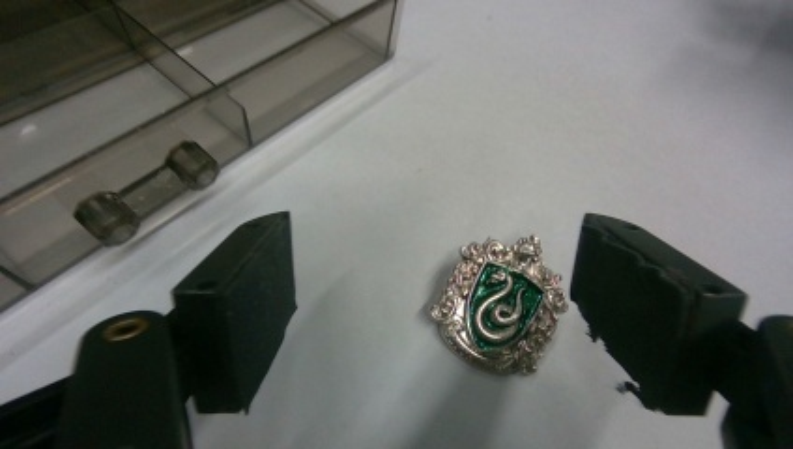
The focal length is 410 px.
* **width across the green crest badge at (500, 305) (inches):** 1.2
